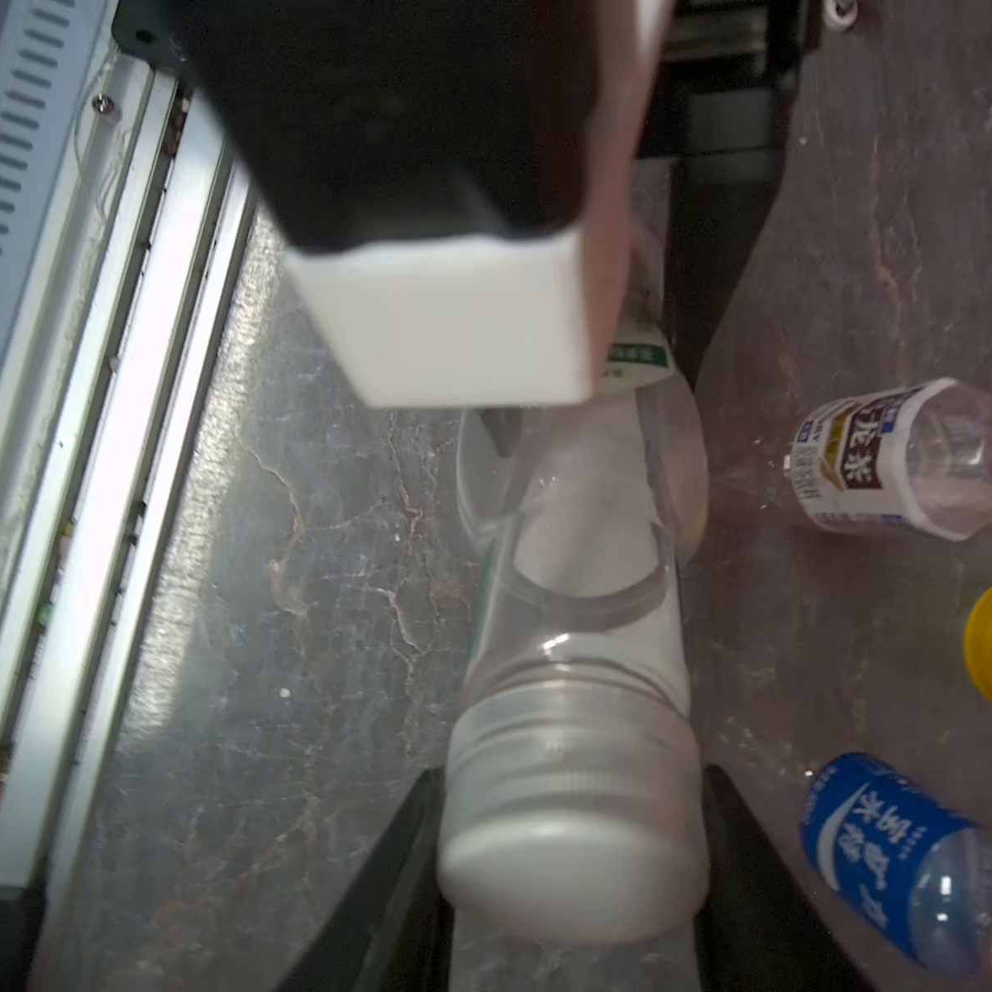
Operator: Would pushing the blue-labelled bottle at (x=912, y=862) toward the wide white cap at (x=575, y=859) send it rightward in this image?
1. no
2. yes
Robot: 1
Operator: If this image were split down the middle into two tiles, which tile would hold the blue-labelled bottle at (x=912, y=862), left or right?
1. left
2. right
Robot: 2
